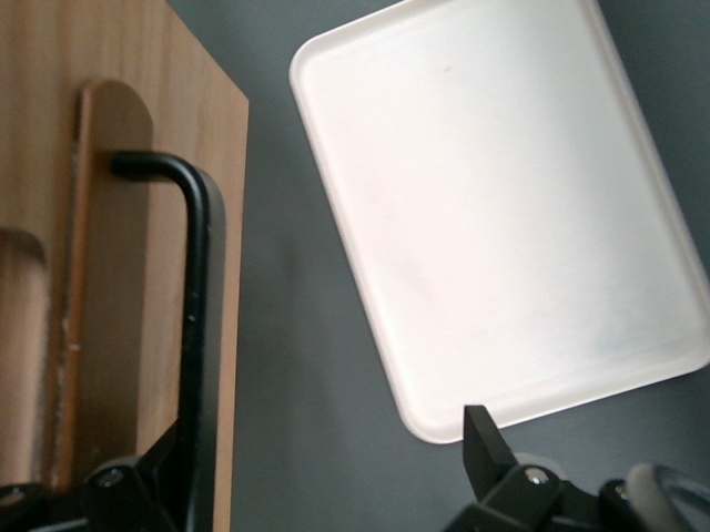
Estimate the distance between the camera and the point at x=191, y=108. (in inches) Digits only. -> 7.6
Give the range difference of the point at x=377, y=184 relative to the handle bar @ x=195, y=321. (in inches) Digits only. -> 10.6
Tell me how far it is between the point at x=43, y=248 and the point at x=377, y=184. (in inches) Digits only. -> 11.8
